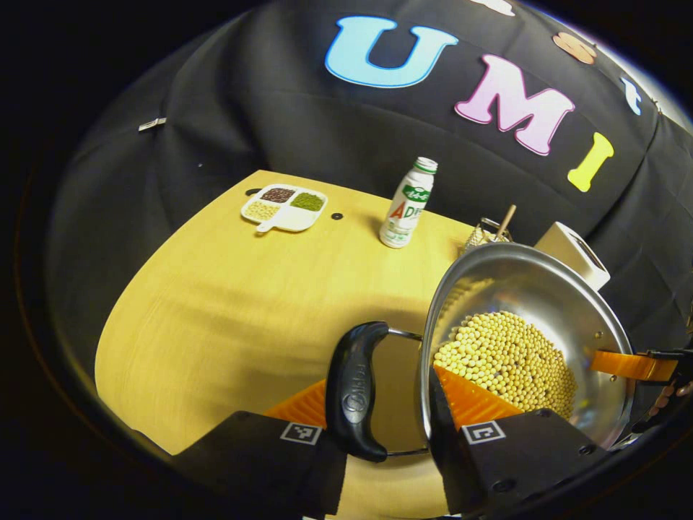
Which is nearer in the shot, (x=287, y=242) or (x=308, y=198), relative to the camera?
(x=287, y=242)

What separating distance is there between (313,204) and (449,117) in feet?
1.557

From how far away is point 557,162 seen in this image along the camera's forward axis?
453 millimetres

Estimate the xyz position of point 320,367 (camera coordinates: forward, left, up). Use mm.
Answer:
(256, 37, -149)

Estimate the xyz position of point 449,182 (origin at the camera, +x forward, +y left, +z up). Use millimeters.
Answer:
(632, -311, 281)

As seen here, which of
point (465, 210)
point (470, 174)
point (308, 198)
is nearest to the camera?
point (308, 198)

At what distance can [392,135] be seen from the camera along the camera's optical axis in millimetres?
566

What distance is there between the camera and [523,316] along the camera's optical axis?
0.199m

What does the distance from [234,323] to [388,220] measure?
1.115 feet

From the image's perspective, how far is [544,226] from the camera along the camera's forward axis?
632 millimetres

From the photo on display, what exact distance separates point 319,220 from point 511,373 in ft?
1.501

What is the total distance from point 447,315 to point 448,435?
136mm

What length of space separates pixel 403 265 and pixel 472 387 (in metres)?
0.350

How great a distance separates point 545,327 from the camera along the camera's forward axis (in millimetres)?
188

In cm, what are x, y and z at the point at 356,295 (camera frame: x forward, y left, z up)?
(35.9, -1.6, -6.2)

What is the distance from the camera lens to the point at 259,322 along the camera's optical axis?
288 millimetres

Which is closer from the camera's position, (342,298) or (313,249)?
(342,298)

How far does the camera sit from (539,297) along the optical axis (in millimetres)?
193

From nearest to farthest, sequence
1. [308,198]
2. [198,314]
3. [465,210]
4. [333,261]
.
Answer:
[198,314], [333,261], [308,198], [465,210]

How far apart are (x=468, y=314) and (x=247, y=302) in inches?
11.18

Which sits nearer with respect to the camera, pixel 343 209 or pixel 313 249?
pixel 313 249

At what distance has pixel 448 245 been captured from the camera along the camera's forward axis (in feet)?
1.699

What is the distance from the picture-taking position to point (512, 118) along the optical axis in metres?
0.422
